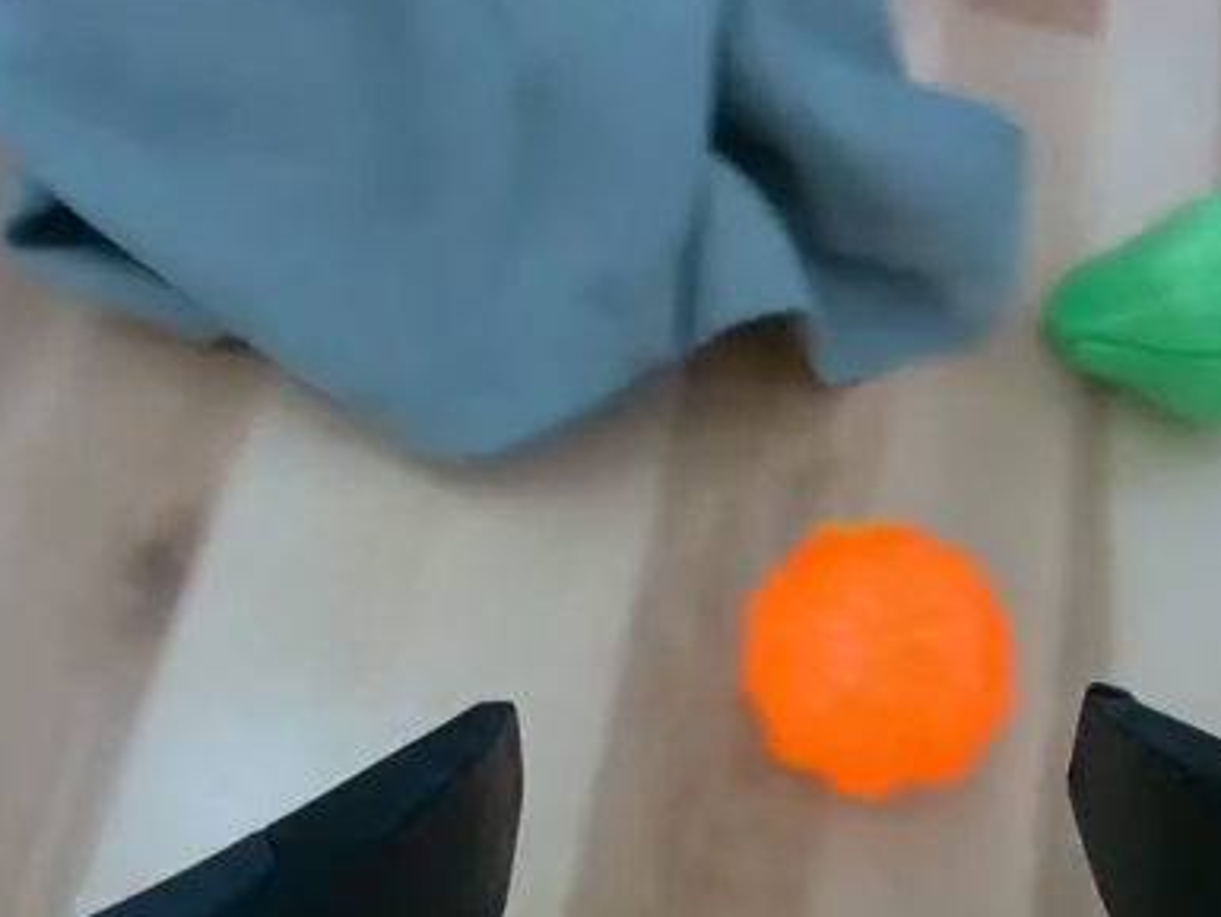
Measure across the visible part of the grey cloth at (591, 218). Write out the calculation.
Real span ~ 20.1 cm
Opposite edges: (11, 218), (1016, 218)
Span in pixels = 1016 - 11 = 1005 px
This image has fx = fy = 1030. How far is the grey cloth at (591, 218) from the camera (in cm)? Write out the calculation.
Distance from the camera = focal length * real span / span in pixels = 1030 * 20.1 / 1005 = 20.6 cm
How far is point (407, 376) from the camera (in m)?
0.201
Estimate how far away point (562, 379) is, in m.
0.196
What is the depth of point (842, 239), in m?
0.217
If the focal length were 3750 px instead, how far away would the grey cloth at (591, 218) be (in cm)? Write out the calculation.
Distance from the camera = focal length * real span / span in pixels = 3750 * 20.1 / 1005 = 75.0 cm
